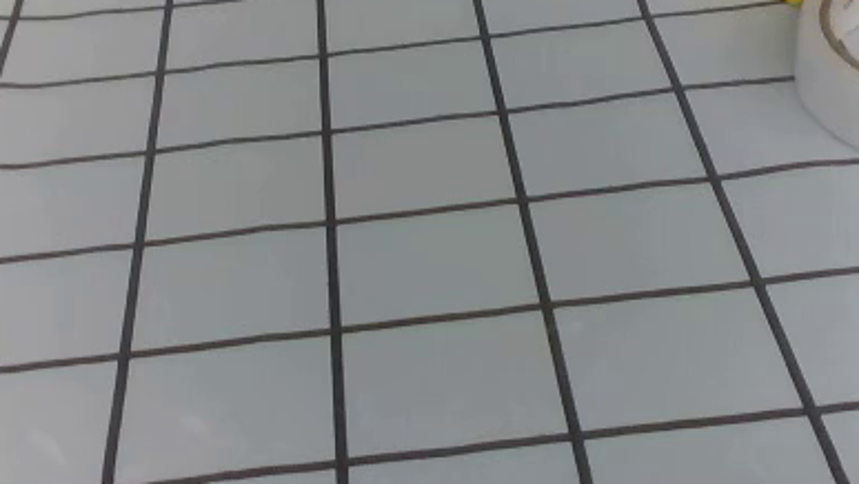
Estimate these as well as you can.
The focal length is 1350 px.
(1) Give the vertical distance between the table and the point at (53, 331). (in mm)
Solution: 0
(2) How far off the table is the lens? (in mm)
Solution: 212
